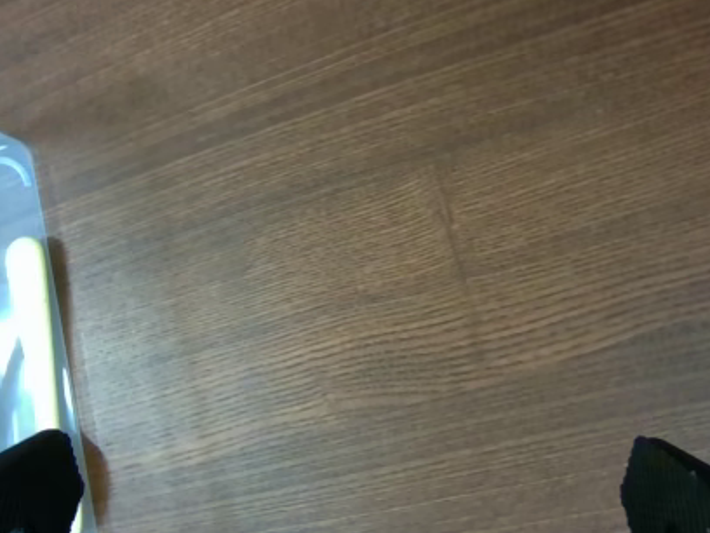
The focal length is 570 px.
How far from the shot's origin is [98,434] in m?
0.287

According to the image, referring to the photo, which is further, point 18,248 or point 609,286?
point 18,248

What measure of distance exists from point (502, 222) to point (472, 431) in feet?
0.306

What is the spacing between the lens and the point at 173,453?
0.909ft

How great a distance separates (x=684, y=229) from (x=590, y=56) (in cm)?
8.7

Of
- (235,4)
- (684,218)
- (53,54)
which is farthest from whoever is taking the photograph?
(53,54)

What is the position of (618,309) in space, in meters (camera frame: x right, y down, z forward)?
(0.112, 0.018, 0.241)

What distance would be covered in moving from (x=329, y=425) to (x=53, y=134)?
0.724ft

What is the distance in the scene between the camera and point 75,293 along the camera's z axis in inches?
11.72

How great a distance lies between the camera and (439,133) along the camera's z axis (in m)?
0.265

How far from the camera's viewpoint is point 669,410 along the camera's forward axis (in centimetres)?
23.3

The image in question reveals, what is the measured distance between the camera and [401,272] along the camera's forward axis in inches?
10.32

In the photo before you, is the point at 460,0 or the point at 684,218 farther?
the point at 460,0

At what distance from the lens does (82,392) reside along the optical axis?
0.954ft

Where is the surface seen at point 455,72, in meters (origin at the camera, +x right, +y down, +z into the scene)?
(0.048, -0.092, 0.266)

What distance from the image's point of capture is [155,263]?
290 millimetres

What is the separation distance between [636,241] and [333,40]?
17.1 cm

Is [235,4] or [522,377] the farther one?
[235,4]

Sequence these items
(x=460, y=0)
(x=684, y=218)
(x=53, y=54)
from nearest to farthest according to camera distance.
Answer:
(x=684, y=218)
(x=460, y=0)
(x=53, y=54)

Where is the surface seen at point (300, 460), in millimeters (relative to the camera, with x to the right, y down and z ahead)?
(-25, 90, 263)

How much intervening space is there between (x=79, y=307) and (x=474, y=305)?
203 mm

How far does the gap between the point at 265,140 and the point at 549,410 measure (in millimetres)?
184

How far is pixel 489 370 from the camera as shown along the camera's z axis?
249 millimetres
